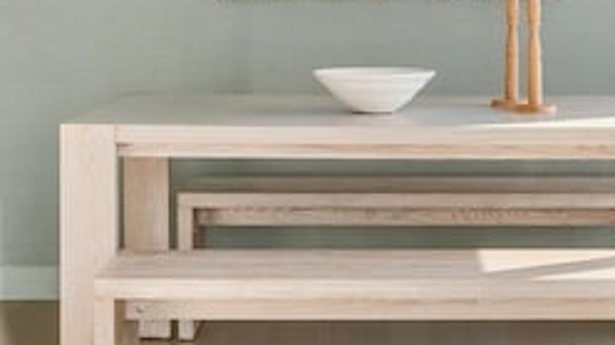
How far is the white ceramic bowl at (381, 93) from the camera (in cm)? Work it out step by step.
Opposite edges: (312, 74), (436, 74)
Actual span: about 31.1 cm
Span in pixels = 436 - 312 = 124 px
Focal length: about 1370 px
Distance from the camera = focal length * actual span / span in pixels = 1370 * 31.1 / 124 = 343.6 cm
